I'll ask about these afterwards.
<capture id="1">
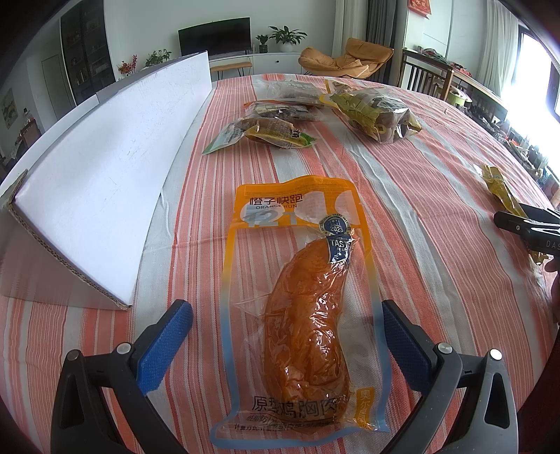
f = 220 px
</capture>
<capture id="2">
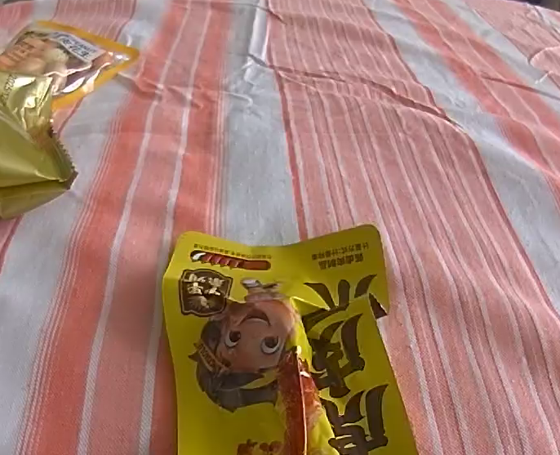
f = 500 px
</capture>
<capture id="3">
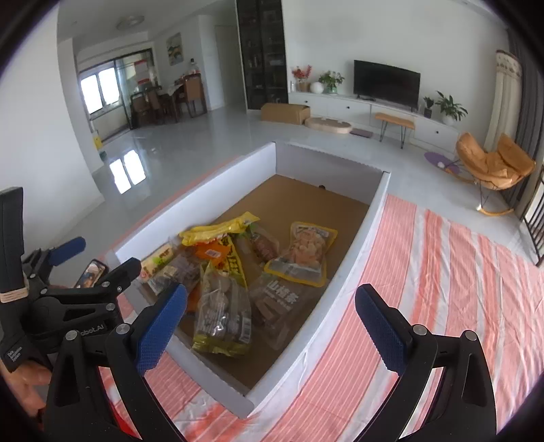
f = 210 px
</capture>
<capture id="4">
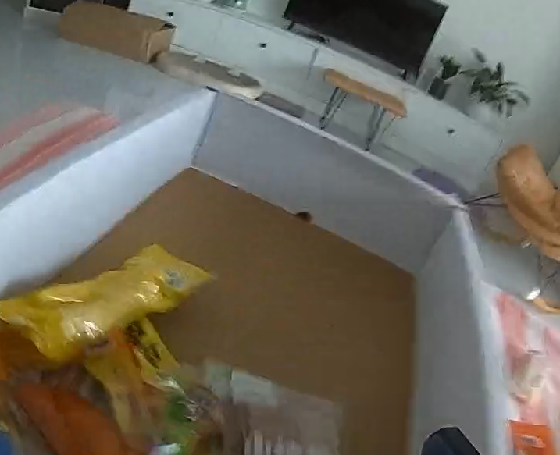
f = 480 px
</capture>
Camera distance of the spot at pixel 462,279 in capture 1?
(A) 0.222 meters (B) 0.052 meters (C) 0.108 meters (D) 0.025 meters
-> (C) 0.108 meters
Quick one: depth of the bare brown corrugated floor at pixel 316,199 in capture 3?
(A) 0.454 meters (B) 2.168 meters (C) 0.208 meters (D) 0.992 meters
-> (A) 0.454 meters
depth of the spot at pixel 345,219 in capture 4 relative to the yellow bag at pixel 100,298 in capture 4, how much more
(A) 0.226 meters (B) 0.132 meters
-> (A) 0.226 meters
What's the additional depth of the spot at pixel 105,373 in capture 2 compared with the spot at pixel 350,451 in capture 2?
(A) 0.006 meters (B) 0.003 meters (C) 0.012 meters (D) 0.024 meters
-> (D) 0.024 meters
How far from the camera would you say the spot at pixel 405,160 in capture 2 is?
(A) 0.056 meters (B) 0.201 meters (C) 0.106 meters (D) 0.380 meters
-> (B) 0.201 meters
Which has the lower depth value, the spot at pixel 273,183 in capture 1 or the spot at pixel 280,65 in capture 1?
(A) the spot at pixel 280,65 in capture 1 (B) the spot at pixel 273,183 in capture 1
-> (B) the spot at pixel 273,183 in capture 1
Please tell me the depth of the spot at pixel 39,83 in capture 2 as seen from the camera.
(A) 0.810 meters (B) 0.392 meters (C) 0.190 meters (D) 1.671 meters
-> (C) 0.190 meters
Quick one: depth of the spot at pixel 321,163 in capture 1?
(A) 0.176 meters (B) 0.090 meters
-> (A) 0.176 meters
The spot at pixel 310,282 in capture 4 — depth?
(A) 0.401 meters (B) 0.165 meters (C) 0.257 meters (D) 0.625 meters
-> (A) 0.401 meters
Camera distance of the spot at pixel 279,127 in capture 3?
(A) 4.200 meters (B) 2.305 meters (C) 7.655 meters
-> (B) 2.305 meters
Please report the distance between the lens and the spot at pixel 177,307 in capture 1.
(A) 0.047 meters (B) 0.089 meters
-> (B) 0.089 meters
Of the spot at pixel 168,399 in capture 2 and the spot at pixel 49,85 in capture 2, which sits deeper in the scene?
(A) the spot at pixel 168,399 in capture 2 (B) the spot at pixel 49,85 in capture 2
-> (B) the spot at pixel 49,85 in capture 2
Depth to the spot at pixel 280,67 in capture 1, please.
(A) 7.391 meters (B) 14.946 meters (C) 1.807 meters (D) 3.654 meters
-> (C) 1.807 meters
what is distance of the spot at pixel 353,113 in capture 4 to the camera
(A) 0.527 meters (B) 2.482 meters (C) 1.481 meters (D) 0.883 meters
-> (B) 2.482 meters
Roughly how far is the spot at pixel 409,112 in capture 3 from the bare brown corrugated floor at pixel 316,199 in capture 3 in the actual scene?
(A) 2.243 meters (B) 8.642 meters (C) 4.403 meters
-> (A) 2.243 meters
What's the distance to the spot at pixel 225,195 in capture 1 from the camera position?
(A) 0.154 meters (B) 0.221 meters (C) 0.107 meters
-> (A) 0.154 meters
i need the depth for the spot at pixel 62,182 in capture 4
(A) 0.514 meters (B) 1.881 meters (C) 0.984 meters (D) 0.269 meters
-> (D) 0.269 meters
